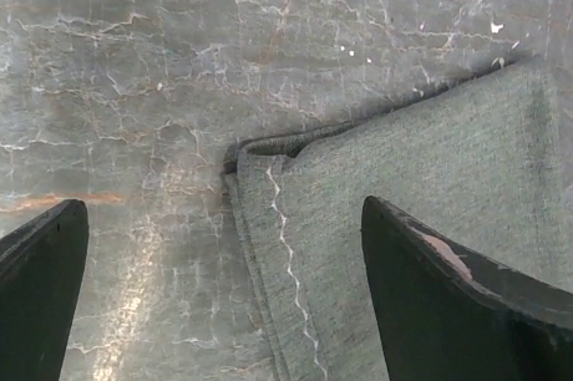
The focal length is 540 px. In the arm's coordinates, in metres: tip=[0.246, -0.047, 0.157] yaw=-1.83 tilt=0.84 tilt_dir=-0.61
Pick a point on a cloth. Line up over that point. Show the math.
Cloth: pixel (452, 156)
Spot straight below the gripper: (123, 152)
Offset right in the picture ≈ 0.227 m
Offset up in the picture ≈ -0.012 m
Picture right, in the arm's axes = (cos(yaw), sin(yaw)) = (cos(-1.83), sin(-1.83)) = (-0.256, -0.967)
Picture up, in the arm's axes = (-sin(yaw), cos(yaw)) = (0.967, -0.256)
Move = offset right * picture right + offset up * picture up = 0.227 * (-0.256, -0.967) + (-0.012) * (0.967, -0.256) = (-0.070, -0.216) m
Target = tip + move = (0.246, -0.047) + (-0.070, -0.216) = (0.176, -0.263) m
Distance to move = sqrt((-0.070)^2 + (-0.216)^2) = 0.227 m
Already lined up (within 0.02 m)? 0.227 >= 0.02, so no
